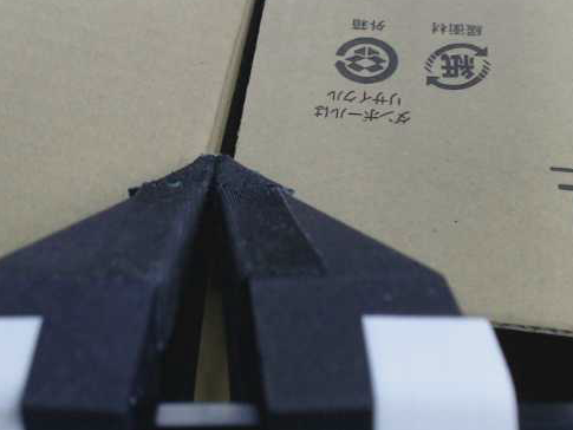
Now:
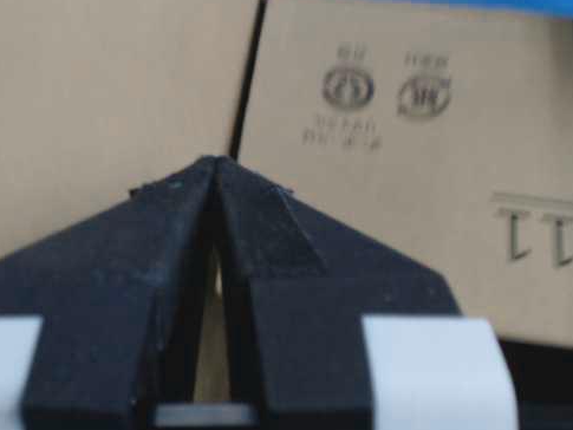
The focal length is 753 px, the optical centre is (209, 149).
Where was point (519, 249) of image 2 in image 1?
out of view
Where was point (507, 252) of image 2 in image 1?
out of view
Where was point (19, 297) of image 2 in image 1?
on the gripper
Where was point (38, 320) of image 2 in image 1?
on the gripper
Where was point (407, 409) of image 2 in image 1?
on the gripper
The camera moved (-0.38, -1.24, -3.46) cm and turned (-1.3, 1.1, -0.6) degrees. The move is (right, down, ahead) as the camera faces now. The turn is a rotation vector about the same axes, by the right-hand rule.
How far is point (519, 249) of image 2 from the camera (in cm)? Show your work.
In image 1: out of view, so can't triangulate
Depth ≈ 18.4 cm
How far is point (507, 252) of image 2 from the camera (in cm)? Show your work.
In image 1: out of view, so can't triangulate
Depth ≈ 18.4 cm
